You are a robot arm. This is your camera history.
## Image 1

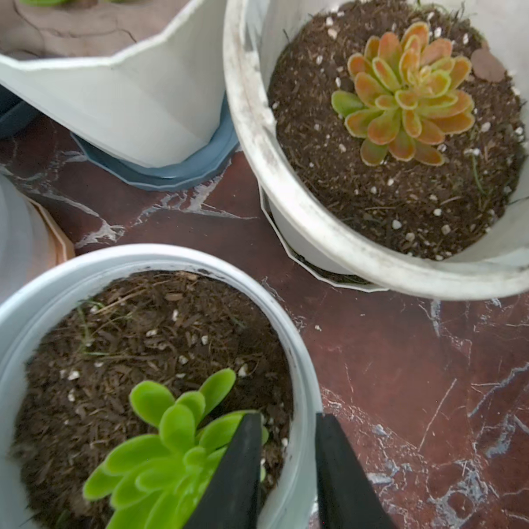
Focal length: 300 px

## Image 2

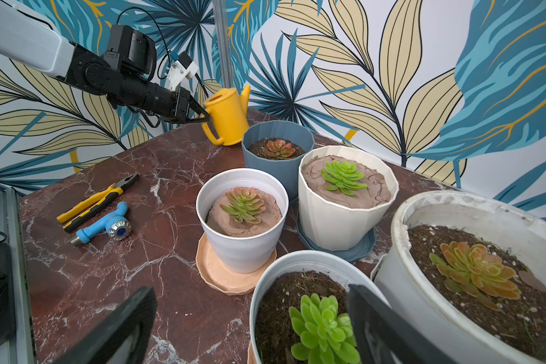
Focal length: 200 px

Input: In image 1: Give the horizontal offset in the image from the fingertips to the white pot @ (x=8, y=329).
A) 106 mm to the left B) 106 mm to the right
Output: A
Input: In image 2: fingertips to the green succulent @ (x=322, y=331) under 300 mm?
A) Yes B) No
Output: A
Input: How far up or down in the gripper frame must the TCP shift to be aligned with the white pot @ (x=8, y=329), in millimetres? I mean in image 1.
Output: 16 mm up
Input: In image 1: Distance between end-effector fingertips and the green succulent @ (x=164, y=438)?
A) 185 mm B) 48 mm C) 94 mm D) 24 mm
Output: B
